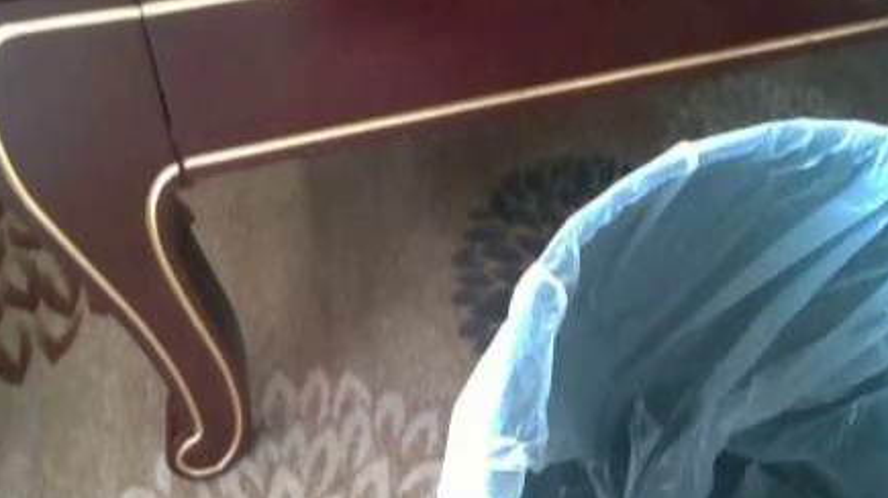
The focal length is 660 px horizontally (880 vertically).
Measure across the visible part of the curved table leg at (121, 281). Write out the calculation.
Actual size ≈ 39.6 cm
Edge pixels: (34, 5), (183, 474)
Size in the image = √((183 - 34)² + (474 - 5)²) = 492 px
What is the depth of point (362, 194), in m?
0.905
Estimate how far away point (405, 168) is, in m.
0.928
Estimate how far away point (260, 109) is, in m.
0.455
